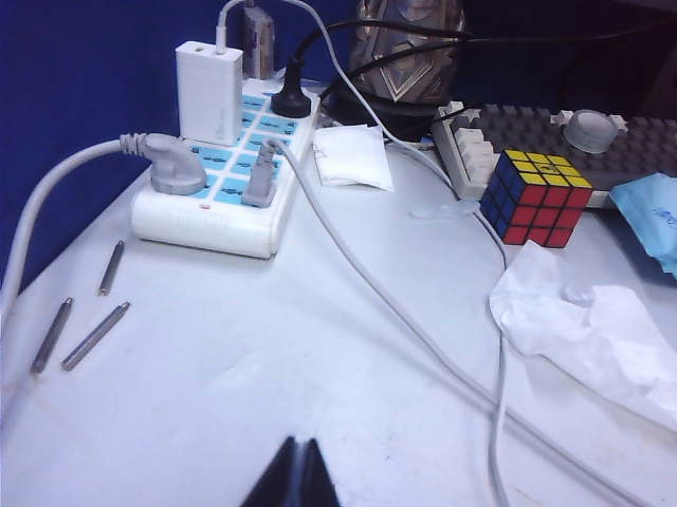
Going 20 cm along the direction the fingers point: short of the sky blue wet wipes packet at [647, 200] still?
yep
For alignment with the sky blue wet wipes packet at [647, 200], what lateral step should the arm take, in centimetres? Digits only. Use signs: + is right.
26.4
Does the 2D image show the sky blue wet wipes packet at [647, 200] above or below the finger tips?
above
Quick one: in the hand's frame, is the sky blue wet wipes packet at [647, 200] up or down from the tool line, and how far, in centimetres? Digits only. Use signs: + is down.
8.1
